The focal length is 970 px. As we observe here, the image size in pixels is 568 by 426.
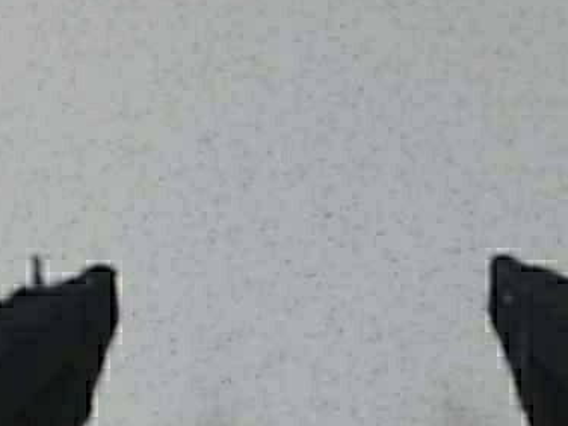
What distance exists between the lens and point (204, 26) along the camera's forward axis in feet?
1.644

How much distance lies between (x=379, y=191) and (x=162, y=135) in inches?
4.34

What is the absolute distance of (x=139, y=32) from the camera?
504mm

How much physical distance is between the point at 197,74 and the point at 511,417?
0.747 feet

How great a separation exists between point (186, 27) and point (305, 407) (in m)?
0.214

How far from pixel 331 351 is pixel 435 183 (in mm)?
91

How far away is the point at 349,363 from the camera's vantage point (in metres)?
0.398

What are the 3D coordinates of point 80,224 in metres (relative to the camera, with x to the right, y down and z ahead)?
(-0.092, 0.005, 0.450)

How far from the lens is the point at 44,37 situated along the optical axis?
1.681 ft

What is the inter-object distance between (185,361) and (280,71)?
15.4 centimetres

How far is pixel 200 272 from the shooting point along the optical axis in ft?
1.411

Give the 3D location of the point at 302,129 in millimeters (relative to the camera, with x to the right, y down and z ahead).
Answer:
(9, -40, 459)

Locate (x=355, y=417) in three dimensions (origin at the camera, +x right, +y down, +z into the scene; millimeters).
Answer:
(29, 82, 386)

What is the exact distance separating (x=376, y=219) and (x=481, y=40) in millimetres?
111

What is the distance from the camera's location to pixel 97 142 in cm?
47.2

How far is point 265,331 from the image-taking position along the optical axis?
411 millimetres

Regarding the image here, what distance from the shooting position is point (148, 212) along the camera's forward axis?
0.449 m

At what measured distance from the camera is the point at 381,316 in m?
0.405
